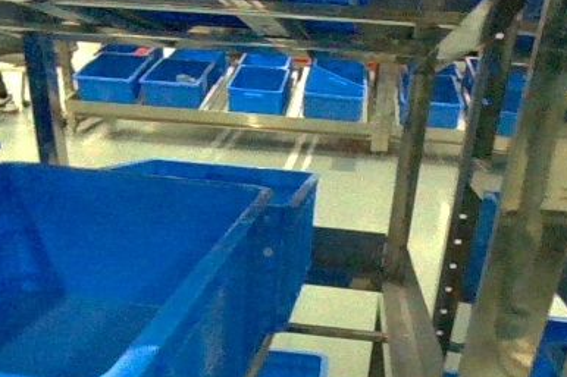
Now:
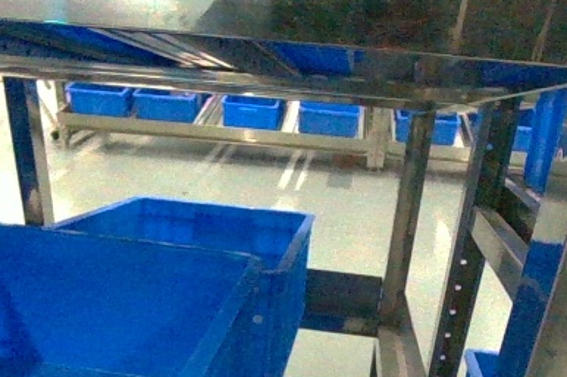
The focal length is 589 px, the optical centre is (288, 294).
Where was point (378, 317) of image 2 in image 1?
[382, 272]
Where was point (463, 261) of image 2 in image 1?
[462, 216]
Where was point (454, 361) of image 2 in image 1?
[455, 310]
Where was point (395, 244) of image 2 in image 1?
[397, 205]
